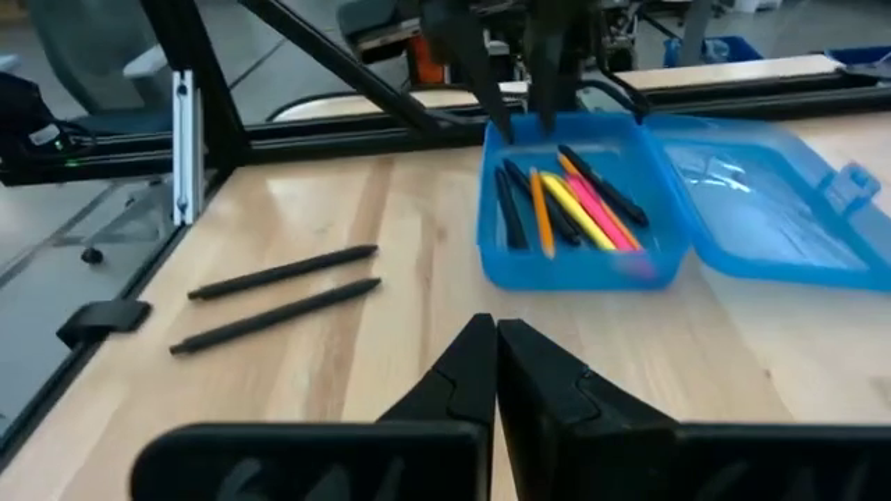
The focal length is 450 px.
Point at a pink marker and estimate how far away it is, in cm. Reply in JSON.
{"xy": [589, 199], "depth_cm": 36.7}
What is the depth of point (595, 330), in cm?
28.0
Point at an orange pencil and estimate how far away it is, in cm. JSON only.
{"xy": [546, 234], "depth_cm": 34.3}
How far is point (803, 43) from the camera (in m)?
2.80
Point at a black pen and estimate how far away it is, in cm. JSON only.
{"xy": [242, 327], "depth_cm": 30.5}
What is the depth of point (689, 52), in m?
2.25
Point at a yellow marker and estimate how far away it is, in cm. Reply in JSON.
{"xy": [554, 185], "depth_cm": 38.6}
